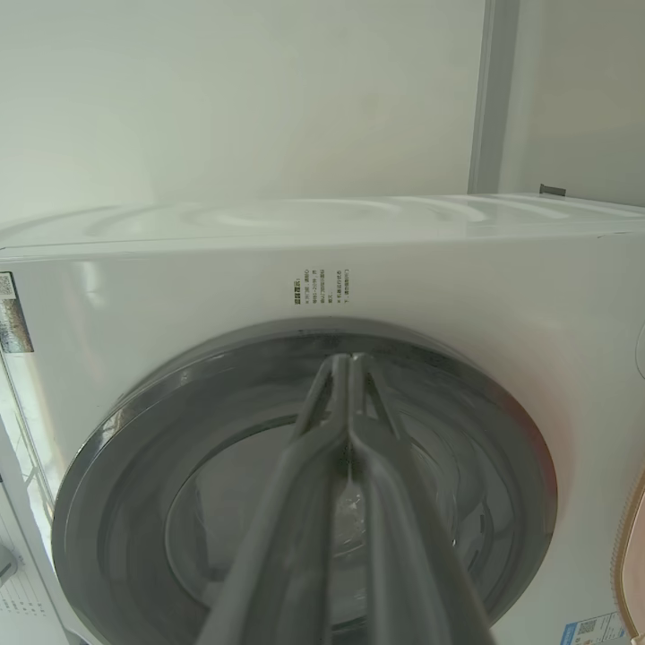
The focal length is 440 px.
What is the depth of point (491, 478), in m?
0.441
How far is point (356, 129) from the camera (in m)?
0.869
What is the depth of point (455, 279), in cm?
39.2
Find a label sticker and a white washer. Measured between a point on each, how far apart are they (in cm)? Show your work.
Label sticker: pixel (321, 288), depth ≈ 37.7 cm
White washer: pixel (22, 316), depth ≈ 35.0 cm
Gap in the image plane ≈ 23.9 cm
Depth gap = 37.7 - 35.0 = 2.7 cm
Distance = sqrt(gap in the image plane^2 + depth gap^2) = sqrt(23.9^2 + 2.7^2) = 24.1 cm
